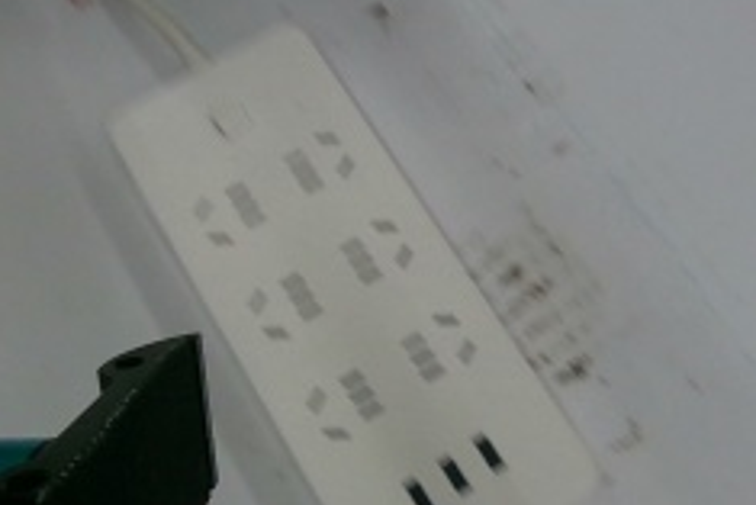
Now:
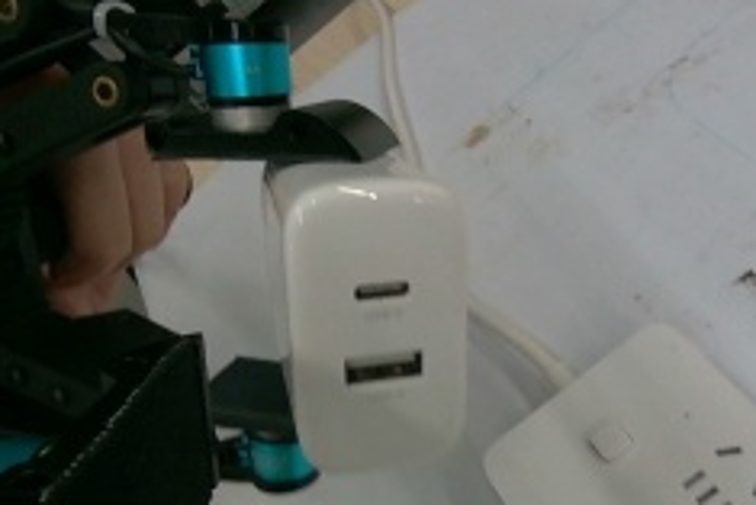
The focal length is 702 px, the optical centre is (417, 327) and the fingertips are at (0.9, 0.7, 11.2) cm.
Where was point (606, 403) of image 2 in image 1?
[232, 88]
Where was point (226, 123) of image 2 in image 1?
out of view
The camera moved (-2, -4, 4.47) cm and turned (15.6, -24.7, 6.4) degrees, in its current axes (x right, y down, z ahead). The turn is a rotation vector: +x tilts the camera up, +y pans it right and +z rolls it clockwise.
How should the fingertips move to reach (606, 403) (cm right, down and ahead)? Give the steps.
In image 1: (232, 88)
Lens distortion: small
Without the rotation = (232, 88) rotated by (-15.6, 24.7, -6.4) degrees = (529, 297)
Shift in y = 297 - 403 = -106 px
Pixels from centre = 297 - 327 = -30 px
Depth = (focal length × move down - pixels from centre × move ahead) / shift = (702 × (-4) - (-30) × 4.47) / (-106) = (-2808 - (-134.1)) / (-106) = -2673.9 / (-106) = 25.2 cm
Right of the camera = (x - centre x) × depth / focal length = (606 - 417) × 25.2 / 702 = 6.8 cm
Down from the camera = (y - centre y) × depth / focal length = (403 - 327) × 25.2 / 702 = 2.7 cm
From the fingertips = (right, down, depth) - fingertips = (6.8, 2.7, 25.2) - (0.9, 0.7, 11.2) = (5.9, 2.0, 14.0) cm
Is that point where the fingertips would close? no
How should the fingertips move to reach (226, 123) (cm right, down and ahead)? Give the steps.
In image 1: out of view, so can't triangulate
Estimated depth ≈ 12.0 cm
Right of the camera = (x - centre x) × depth / focal length = (226 - 417) × 12.0 / 702 = -3.3 cm
Down from the camera = (y - centre y) × depth / focal length = (123 - 327) × 12.0 / 702 = -3.5 cm
From the fingertips = (right, down, depth) - fingertips = (-3.3, -3.5, 12.0) - (0.9, 0.7, 11.2) = (-4.2, -4.2, 0.8) cm
Is that point where the fingertips would close? no
